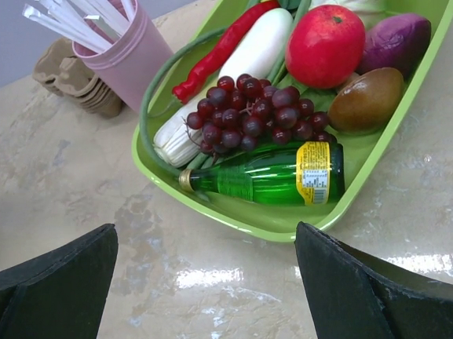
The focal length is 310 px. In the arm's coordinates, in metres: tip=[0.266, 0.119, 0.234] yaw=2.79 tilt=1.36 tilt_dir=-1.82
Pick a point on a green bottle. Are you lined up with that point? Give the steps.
Green bottle: pixel (297, 173)
Spot straight below the gripper: (296, 293)
Error right in the image: about 0.028 m
Error up in the image: about 0.101 m
Image right, in the arm's axes = (cos(yaw), sin(yaw)) = (cos(2.79), sin(2.79)) = (-0.939, 0.344)
Image up, in the arm's axes = (-sin(yaw), cos(yaw)) = (-0.344, -0.939)
Move = error right * image right + error up * image up = 0.028 * (-0.939, 0.344) + 0.101 * (-0.344, -0.939) = (-0.061, -0.085) m
Goal = tip + move = (0.266, 0.119) + (-0.061, -0.085) = (0.205, 0.034) m
Length of the move = sqrt((-0.061)^2 + (-0.085)^2) = 0.105 m
Lined up (within 0.02 m)? 0.105 >= 0.02, so no
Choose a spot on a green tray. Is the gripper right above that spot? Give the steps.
Green tray: pixel (274, 224)
Spot straight below the gripper: (296, 293)
Error right in the image: about -0.013 m
Error up in the image: about 0.075 m
Image right, in the arm's axes = (cos(yaw), sin(yaw)) = (cos(2.79), sin(2.79)) = (-0.939, 0.344)
Image up, in the arm's axes = (-sin(yaw), cos(yaw)) = (-0.344, -0.939)
Move = error right * image right + error up * image up = -0.013 * (-0.939, 0.344) + 0.075 * (-0.344, -0.939) = (-0.014, -0.075) m
Goal = tip + move = (0.266, 0.119) + (-0.014, -0.075) = (0.252, 0.044) m
Length of the move = sqrt((-0.014)^2 + (-0.075)^2) = 0.076 m
Lined up (within 0.02 m)? 0.076 >= 0.02, so no
